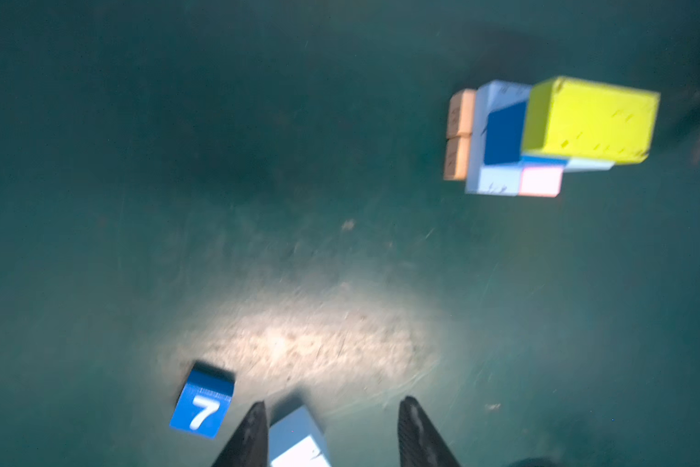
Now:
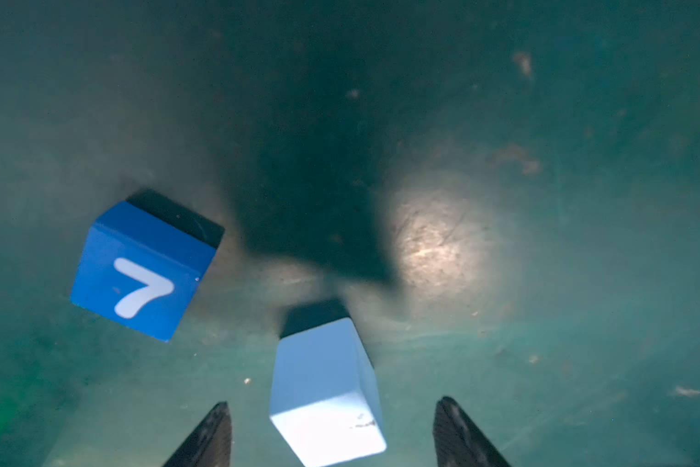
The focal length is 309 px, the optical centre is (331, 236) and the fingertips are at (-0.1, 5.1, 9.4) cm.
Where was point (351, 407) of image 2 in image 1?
[308, 447]
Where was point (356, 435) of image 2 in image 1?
[313, 464]
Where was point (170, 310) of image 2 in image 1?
[216, 419]
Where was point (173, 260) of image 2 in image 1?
[217, 393]
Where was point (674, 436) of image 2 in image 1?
[507, 438]
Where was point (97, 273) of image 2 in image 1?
[184, 407]
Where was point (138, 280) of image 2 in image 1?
[202, 406]
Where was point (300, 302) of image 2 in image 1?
[278, 403]
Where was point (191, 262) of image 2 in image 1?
[225, 392]
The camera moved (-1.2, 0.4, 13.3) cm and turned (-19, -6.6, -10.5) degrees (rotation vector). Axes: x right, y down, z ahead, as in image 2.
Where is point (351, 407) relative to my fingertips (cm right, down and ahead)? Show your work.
Match in image 1: (308, 447)
Lens distortion: small, but non-square pixels can throw off triangulation
Depth ≈ 9.2 cm
Right of the camera ≈ 0.6 cm
Down from the camera ≈ 4.7 cm
Offset = (right, down, depth) - fingertips = (0.6, 4.7, 9.2) - (-0.1, 5.1, 9.4) = (0.7, -0.4, -0.2) cm
Would the fingertips close on that exact spot? yes
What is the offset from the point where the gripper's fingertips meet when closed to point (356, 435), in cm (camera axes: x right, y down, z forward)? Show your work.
Match in image 1: (313, 464)
Lens distortion: small, but non-square pixels can throw off triangulation
Depth ≈ 9.7 cm
Right of the camera ≈ 0.8 cm
Down from the camera ≈ 5.8 cm
Offset = (right, down, depth) - fingertips = (0.8, 5.8, 9.7) - (-0.1, 5.1, 9.4) = (0.9, 0.7, 0.3) cm
Would the fingertips close on that exact spot? yes
